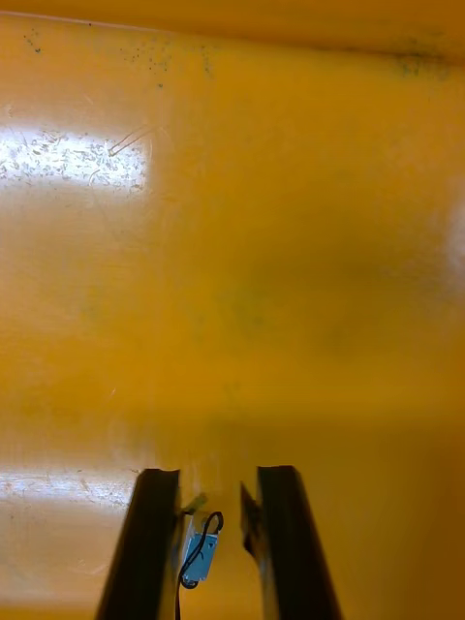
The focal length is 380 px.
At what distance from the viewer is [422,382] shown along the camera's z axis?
0.456 ft

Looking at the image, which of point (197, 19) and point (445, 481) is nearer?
point (197, 19)

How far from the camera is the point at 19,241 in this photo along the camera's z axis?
0.412ft

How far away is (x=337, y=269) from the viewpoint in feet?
0.429

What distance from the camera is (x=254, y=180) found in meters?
0.124

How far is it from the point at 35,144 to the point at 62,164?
1.0 centimetres

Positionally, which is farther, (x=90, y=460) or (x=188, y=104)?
(x=90, y=460)

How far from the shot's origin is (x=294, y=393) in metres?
0.139

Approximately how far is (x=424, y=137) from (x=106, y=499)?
6.75 inches

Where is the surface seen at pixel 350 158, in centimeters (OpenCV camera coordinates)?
(4.2, -4.7, 12.4)

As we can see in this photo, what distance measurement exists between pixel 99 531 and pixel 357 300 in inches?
5.19

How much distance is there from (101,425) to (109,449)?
1.0 cm

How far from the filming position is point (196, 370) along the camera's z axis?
136 mm

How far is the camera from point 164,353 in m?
0.134

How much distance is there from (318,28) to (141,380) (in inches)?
5.02

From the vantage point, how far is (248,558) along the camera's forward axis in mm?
151

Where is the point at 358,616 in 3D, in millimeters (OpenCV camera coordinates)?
(57, 132, 158)

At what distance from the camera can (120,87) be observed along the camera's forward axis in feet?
0.387

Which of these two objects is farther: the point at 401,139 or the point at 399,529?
the point at 399,529

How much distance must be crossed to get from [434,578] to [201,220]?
0.172m

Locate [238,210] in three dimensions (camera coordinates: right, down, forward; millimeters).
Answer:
(5, -30, 126)
